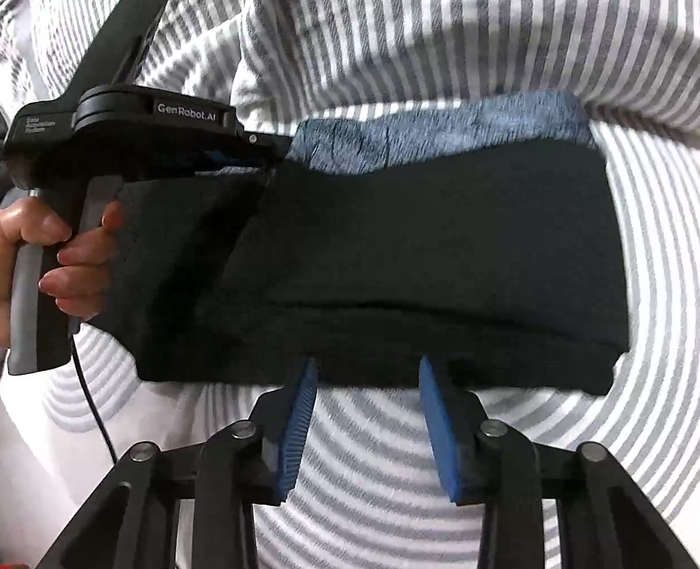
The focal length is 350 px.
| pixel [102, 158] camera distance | 5.5 in |
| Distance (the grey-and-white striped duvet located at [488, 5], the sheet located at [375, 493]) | 12.0 in |
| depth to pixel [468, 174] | 6.8 in |
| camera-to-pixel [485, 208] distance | 6.5 in |
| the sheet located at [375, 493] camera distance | 6.7 in |
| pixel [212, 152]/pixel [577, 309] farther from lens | Pixel [212, 152] |
